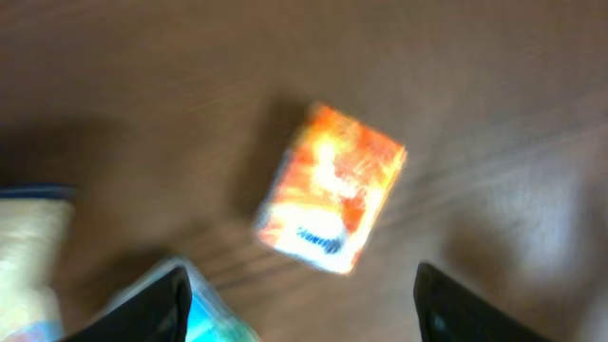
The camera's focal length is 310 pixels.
depth at the surface at [83, 307] - 18.4 centimeters
camera proximity the surface at [230, 28] vs the surface at [504, 186] - The surface at [230, 28]
distance from camera to the surface at [289, 278] - 19.7 centimeters
viewer distance to the surface at [325, 29] - 18.7 centimeters
